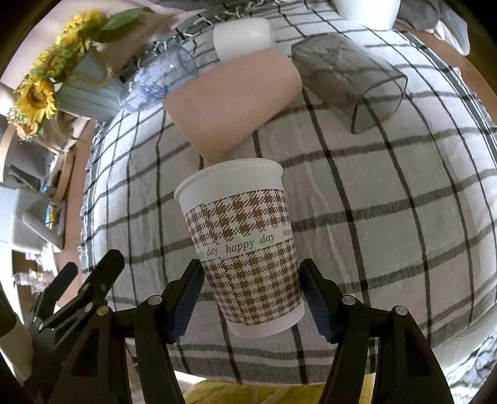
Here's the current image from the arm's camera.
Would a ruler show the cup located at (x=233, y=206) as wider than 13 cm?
no
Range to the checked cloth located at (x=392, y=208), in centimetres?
11.7 cm
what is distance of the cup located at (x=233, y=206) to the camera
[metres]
0.088 m
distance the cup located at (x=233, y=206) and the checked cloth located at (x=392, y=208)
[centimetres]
12.0 cm
